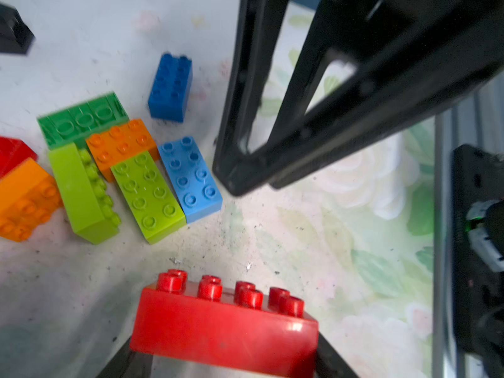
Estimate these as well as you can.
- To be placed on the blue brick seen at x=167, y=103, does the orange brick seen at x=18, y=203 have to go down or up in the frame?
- Up.
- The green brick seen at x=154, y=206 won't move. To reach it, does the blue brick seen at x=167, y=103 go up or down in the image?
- Down.
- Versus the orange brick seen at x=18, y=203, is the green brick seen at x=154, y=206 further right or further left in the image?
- Right.
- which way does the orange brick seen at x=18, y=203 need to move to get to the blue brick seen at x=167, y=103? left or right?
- Right.
